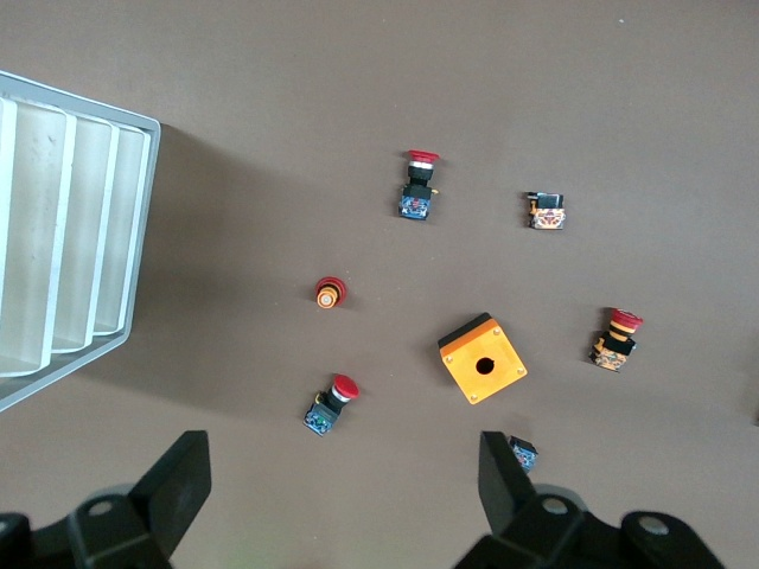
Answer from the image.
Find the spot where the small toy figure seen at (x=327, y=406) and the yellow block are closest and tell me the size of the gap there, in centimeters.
Approx. 11.7 centimetres
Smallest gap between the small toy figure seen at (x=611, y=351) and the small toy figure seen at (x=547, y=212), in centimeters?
Approx. 13.0 centimetres
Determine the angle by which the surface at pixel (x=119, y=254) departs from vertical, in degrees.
Approx. 7 degrees
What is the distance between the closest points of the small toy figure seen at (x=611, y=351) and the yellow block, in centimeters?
Approx. 10.5 centimetres
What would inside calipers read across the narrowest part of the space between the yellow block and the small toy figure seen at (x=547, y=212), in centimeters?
Approx. 11.8 centimetres
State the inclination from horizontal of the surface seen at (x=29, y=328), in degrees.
Approx. 36 degrees
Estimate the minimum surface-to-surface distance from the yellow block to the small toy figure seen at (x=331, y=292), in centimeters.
Approx. 13.1 centimetres
